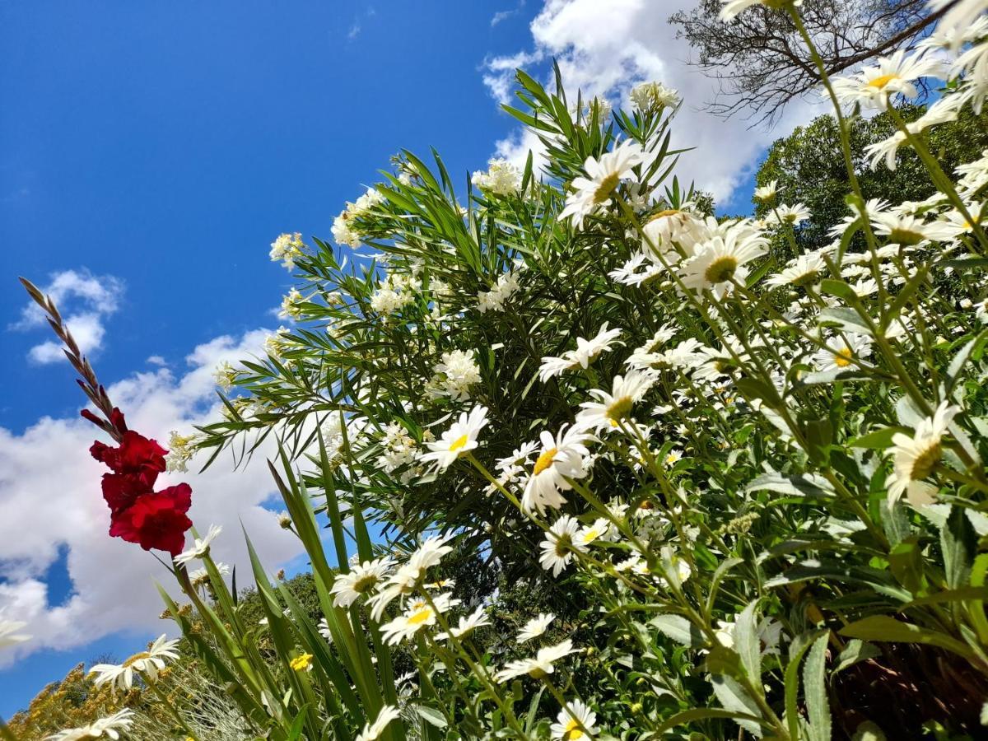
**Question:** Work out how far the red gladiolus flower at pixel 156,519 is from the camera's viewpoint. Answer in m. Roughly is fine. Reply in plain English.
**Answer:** The camera is 0.88 m from the red gladiolus flower at pixel 156,519.

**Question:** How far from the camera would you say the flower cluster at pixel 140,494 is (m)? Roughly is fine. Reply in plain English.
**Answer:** The depth is 0.90 m.

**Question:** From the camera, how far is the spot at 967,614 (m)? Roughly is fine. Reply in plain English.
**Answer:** Looks like 0.49 m.

